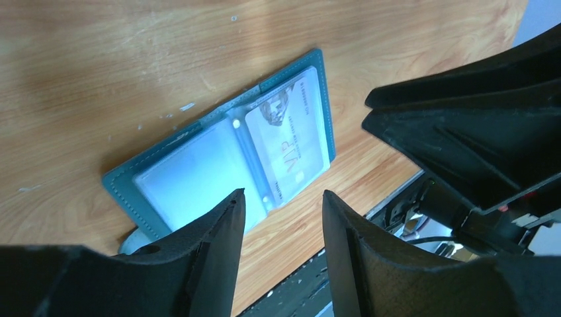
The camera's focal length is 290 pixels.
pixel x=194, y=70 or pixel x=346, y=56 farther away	Pixel x=346, y=56
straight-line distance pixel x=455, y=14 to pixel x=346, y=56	7 in
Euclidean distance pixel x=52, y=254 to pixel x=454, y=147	6 in
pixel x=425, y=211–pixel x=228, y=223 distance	16 in
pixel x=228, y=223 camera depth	4 in
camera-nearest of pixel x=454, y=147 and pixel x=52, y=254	Pixel x=52, y=254
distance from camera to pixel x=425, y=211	17 in
